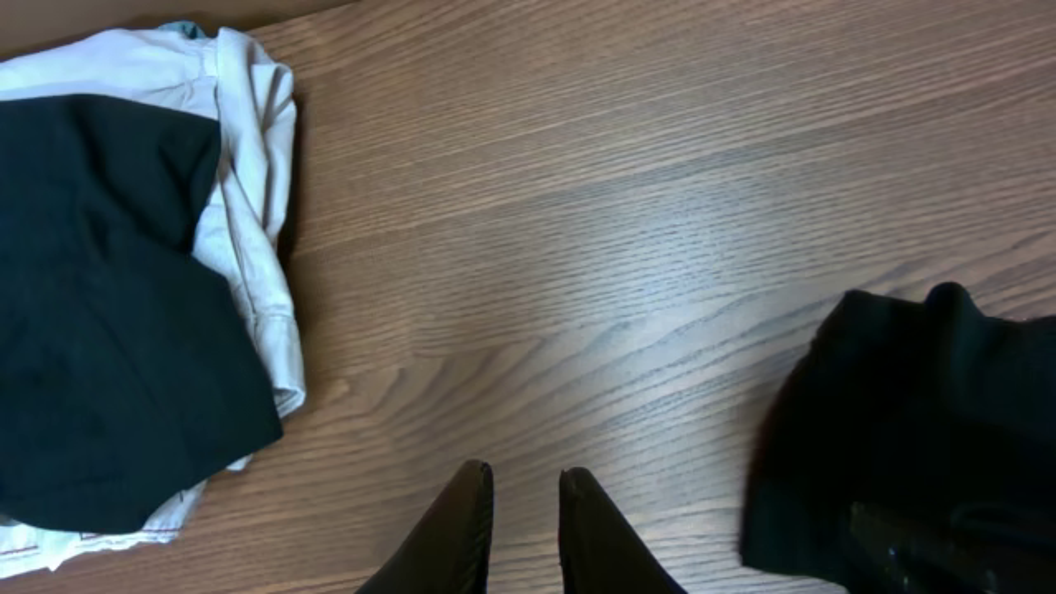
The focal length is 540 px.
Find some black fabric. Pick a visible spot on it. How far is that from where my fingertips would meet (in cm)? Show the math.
Where the fingertips would meet: at (524, 488), depth ≈ 9.5 cm
Black fabric: at (137, 406), depth ≈ 23.2 cm
Forward = object depth - fingertip depth = 23.2 - 9.5 = 13.7 cm
Right of the fingertips ≈ -17.1 cm
Down from the fingertips ≈ 1.4 cm
Distance = √(forward² + right² + down²) = √(13.7² + (-17.1)² + 1.4²) = 22.0 cm
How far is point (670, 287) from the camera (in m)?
0.340
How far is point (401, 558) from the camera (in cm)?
6.1
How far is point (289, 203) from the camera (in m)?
0.365
